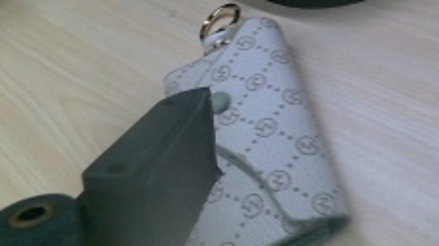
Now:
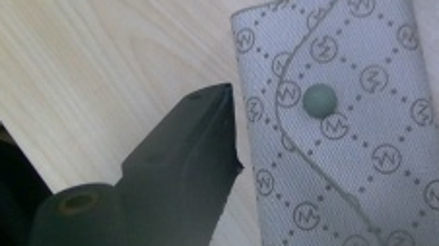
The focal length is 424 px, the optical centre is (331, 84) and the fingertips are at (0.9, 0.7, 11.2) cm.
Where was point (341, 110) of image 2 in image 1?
[233, 106]
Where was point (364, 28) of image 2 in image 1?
[247, 55]
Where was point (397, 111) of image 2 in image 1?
[272, 97]
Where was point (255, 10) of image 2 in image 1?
[179, 70]
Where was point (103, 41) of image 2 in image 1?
[71, 135]
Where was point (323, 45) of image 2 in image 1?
[220, 71]
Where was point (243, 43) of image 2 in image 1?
[170, 91]
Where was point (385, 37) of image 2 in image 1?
[262, 57]
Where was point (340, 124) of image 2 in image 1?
[233, 114]
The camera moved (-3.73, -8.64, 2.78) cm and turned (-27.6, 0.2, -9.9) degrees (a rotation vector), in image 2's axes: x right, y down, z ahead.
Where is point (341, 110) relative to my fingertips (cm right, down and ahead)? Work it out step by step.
Match in image 1: (233, 106)
Lens distortion: small
With the camera's turn undone = (233, 106) rotated by (27.6, -0.2, 9.9) degrees = (237, -130)
Parallax in y = -130 − 110 = -240 px
Pixels from centre = -130 − 84 = -214 px
Depth = (focal length × move down − pixels from centre × move ahead) / parallax = (424 × (-8.64) − (-214) × 2.78) / (-240) = (-3663.36 − (-594.92)) / (-240) = -3068.44 / (-240) = 12.8 cm
Right of the camera = (x − centre x) × depth / focal length = (341 − 331) × 12.8 / 424 = 0.3 cm
Down from the camera = (y − centre y) × depth / focal length = (110 − 84) × 12.8 / 424 = 0.8 cm
From the fingertips = (right, down, depth) − fingertips = (0.3, 0.8, 12.8) − (0.9, 0.7, 11.2) = (-0.6, 0.1, 1.6) cm
Between the fingers? maybe
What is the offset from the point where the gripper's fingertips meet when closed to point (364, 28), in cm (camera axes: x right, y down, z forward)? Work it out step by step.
Match in image 1: (247, 55)
Lens distortion: small
With the camera's turn undone = (247, 55) rotated by (27.6, -0.2, 9.9) degrees = (258, -193)
Parallax in y = -193 − 28 = -221 px
Pixels from centre = -193 − 84 = -277 px
Depth = (focal length × move down − pixels from centre × move ahead) / parallax = (424 × (-8.64) − (-277) × 2.78) / (-221) = (-3663.36 − (-770.06)) / (-221) = -2893.3 / (-221) = 13.1 cm
Right of the camera = (x − centre x) × depth / focal length = (364 − 331) × 13.1 / 424 = 1.0 cm
Down from the camera = (y − centre y) × depth / focal length = (28 − 84) × 13.1 / 424 = -1.7 cm
From the fingertips = (right, down, depth) − fingertips = (1.0, -1.7, 13.1) − (0.9, 0.7, 11.2) = (0.1, -2.4, 1.9) cm
Between the fingers? no
